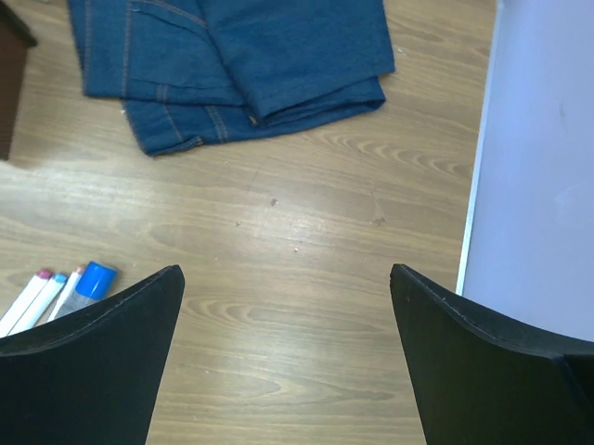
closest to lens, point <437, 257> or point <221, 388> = point <221, 388>
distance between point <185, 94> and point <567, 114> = 415 millimetres
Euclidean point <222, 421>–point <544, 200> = 425 millimetres
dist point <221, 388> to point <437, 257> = 294 millimetres
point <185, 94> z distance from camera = 384 millimetres
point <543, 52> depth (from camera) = 443 millimetres
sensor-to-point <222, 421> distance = 386 millimetres
